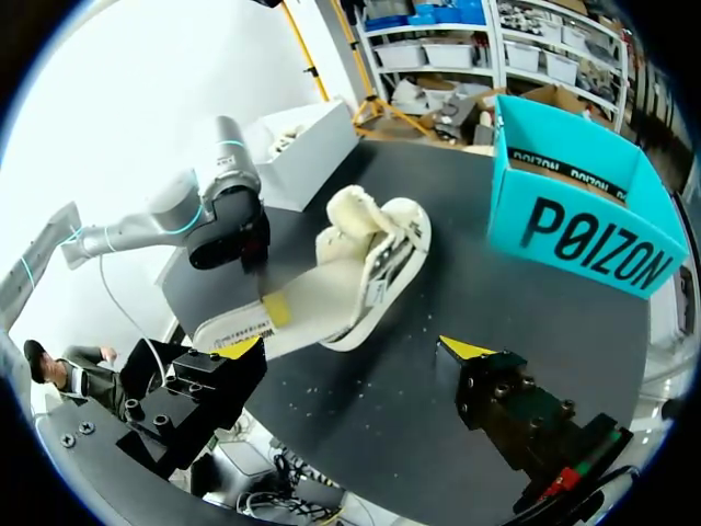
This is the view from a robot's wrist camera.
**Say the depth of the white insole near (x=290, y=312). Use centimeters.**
25.1

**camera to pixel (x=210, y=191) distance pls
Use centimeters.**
26.1

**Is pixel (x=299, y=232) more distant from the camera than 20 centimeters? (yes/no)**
yes

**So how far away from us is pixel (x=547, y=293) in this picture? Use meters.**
0.249

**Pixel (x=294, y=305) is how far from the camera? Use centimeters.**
25.7

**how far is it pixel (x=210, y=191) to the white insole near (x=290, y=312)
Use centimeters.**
19.6

